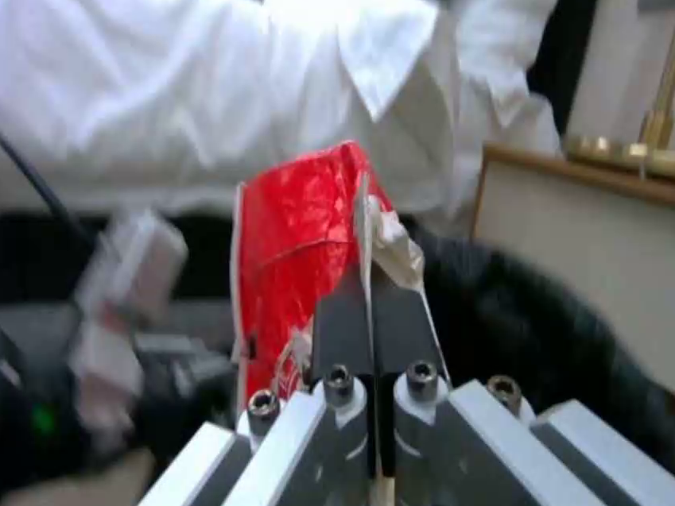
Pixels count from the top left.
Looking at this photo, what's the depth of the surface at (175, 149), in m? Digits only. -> 0.491
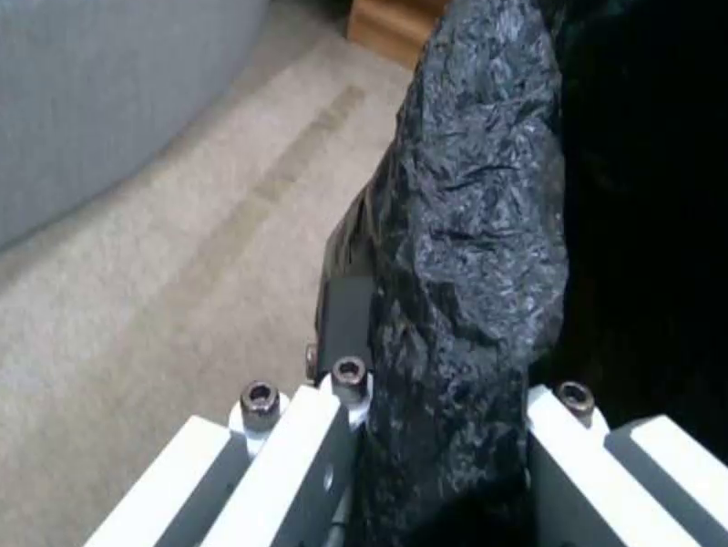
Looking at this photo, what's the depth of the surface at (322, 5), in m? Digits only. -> 1.192
